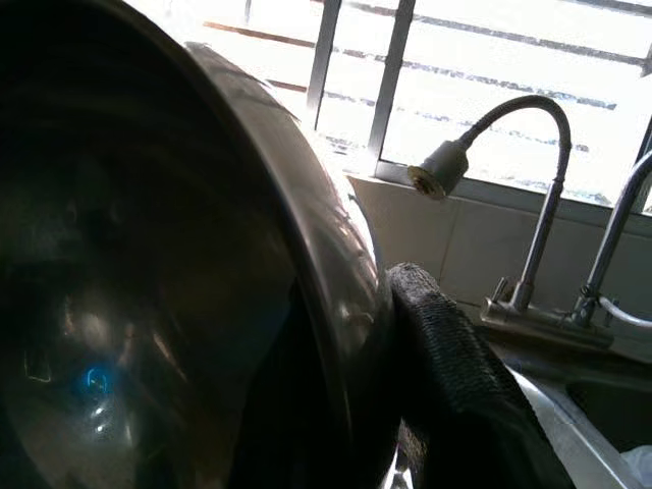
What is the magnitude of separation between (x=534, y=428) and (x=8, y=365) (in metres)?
0.152

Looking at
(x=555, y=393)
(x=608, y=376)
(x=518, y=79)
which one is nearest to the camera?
(x=555, y=393)

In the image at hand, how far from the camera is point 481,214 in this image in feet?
2.061

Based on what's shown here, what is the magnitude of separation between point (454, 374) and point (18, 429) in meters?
0.141

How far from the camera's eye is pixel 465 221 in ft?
2.072

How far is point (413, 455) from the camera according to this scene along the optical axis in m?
0.066

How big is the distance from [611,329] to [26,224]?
2.053ft

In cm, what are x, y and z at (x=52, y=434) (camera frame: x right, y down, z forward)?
(-8.9, 6.3, 13.3)

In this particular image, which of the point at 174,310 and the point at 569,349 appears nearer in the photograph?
the point at 174,310

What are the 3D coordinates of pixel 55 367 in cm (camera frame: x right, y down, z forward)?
(-9.1, 4.2, 13.6)

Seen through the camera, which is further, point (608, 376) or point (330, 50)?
point (330, 50)

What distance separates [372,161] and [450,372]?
66.0 centimetres

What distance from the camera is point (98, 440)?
0.134m

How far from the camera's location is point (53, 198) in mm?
133

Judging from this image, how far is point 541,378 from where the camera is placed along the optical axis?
1.730ft

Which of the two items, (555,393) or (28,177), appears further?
(555,393)

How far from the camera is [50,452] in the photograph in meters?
0.131

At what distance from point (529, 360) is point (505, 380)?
587mm

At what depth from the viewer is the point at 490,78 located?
2.295ft

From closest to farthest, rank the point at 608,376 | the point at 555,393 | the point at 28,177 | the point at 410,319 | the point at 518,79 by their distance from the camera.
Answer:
the point at 410,319 → the point at 28,177 → the point at 555,393 → the point at 608,376 → the point at 518,79

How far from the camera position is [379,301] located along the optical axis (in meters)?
0.070

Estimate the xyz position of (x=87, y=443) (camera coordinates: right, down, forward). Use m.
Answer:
(-0.079, 0.066, 0.133)

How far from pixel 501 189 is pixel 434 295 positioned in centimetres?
66.7
